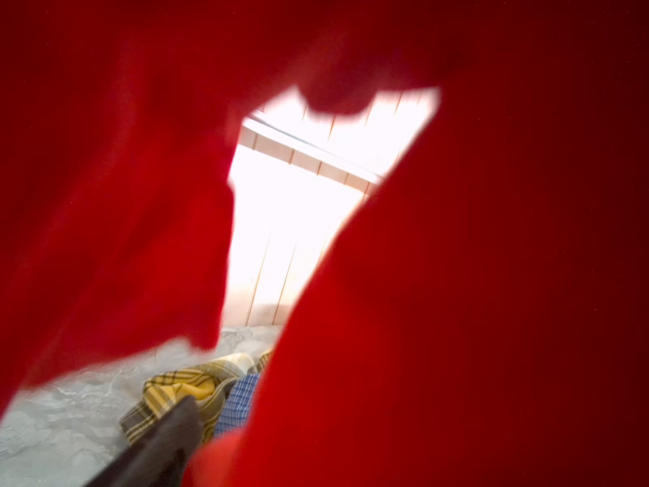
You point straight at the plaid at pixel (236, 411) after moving 102 millimeters to the left and 198 millimeters down.
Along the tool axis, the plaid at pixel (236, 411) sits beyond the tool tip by 136 millimeters.
